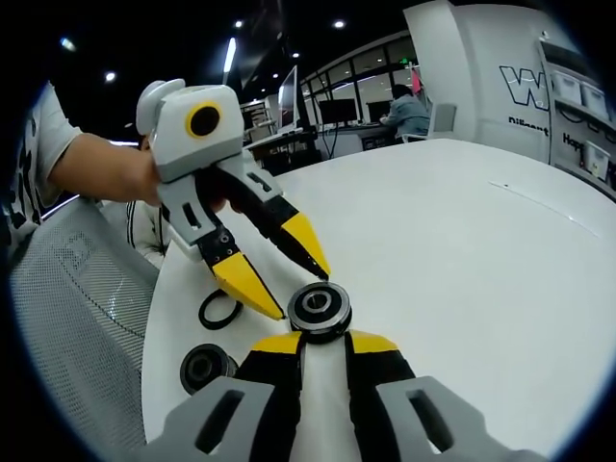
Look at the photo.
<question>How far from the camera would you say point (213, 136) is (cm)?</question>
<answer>12.2 cm or so.</answer>
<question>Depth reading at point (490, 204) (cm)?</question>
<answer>Depth: 21.7 cm.</answer>
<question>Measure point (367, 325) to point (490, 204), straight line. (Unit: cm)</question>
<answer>Close to 26.1 cm.</answer>
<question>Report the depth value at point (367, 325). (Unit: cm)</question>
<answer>12.4 cm.</answer>
